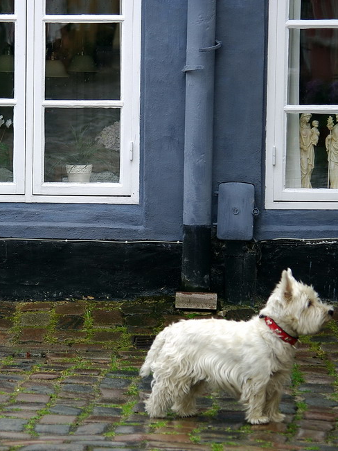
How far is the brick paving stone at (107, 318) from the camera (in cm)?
1420.3
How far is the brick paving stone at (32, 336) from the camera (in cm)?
1349.2
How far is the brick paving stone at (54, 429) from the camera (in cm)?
948.4
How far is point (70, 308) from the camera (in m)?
14.61
